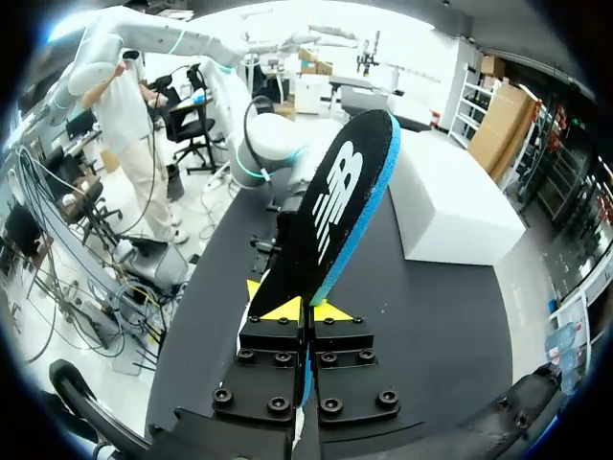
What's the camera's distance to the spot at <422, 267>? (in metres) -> 0.367
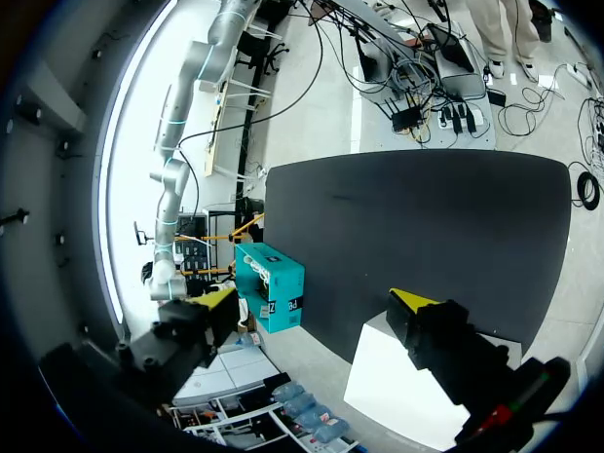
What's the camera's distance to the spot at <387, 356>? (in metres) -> 0.339
